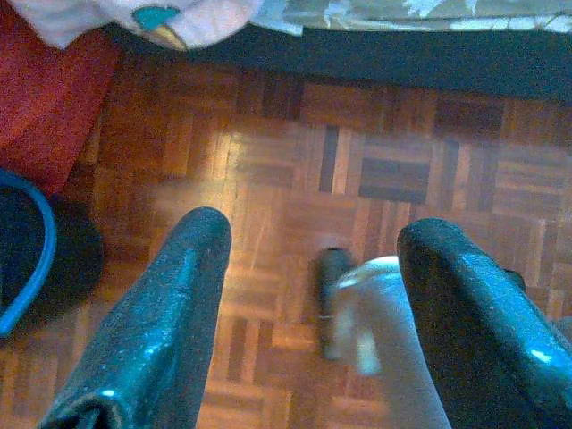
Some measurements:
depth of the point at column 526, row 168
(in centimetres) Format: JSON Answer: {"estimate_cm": 66.1}
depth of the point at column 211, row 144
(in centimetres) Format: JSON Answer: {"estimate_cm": 68.8}
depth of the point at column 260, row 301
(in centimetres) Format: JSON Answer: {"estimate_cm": 68.6}
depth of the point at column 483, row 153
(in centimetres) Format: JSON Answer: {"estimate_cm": 66.1}
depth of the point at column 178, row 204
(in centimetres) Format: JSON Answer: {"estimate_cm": 69.7}
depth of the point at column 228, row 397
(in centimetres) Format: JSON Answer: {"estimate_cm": 70.1}
